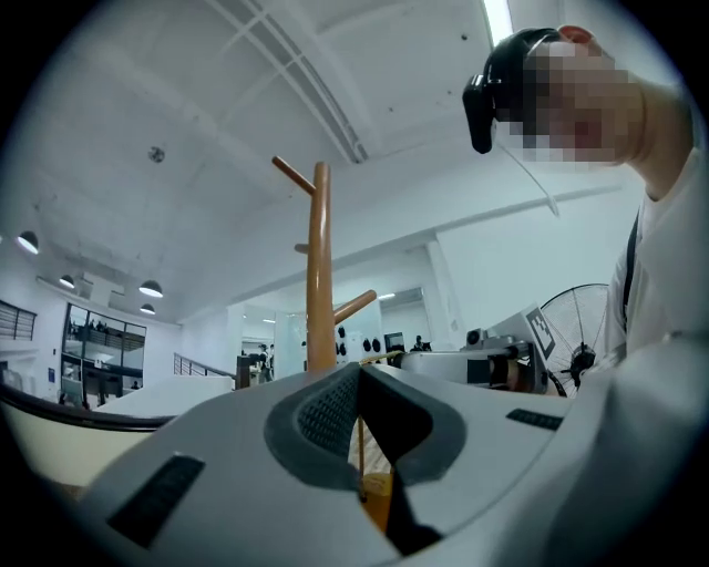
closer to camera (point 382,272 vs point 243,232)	point 243,232
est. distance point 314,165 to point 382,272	2.41 metres
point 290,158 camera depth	1.89 metres
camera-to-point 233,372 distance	2.32 metres
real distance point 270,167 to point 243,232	1.38 metres
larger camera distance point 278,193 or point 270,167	point 278,193
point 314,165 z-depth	2.04 metres
